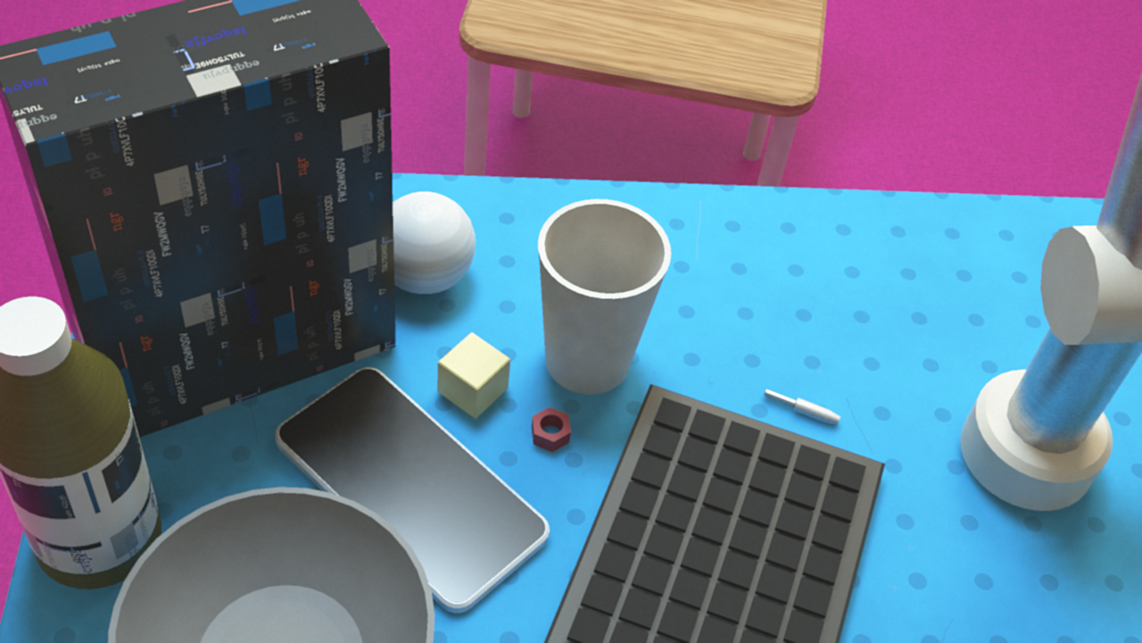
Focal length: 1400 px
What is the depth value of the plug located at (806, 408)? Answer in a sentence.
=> That's 29.7 inches.
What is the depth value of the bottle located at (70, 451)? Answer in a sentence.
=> That's 22.7 inches.
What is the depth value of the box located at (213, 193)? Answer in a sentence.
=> That's 24.2 inches.
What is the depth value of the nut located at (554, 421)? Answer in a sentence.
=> That's 29.0 inches.
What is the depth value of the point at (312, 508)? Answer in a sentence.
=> That's 26.0 inches.
